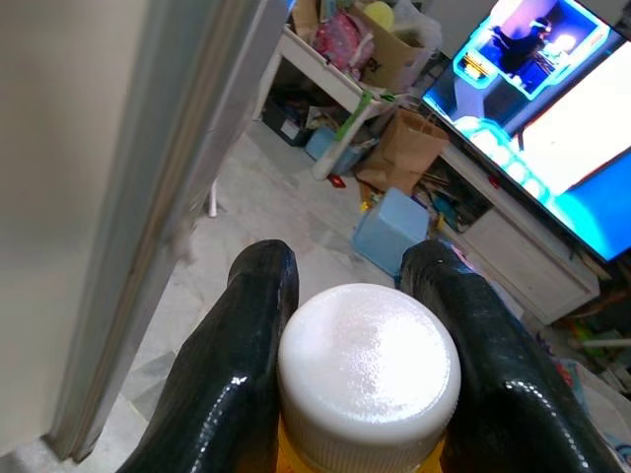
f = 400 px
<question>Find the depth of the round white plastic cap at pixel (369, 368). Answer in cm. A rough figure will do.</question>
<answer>6</answer>
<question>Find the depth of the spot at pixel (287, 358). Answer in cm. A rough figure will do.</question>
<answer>6</answer>
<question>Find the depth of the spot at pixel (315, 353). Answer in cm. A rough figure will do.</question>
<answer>6</answer>
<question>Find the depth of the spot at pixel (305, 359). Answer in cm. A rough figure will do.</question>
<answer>6</answer>
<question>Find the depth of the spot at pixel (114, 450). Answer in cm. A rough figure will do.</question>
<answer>73</answer>
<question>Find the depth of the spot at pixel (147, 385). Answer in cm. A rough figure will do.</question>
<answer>82</answer>
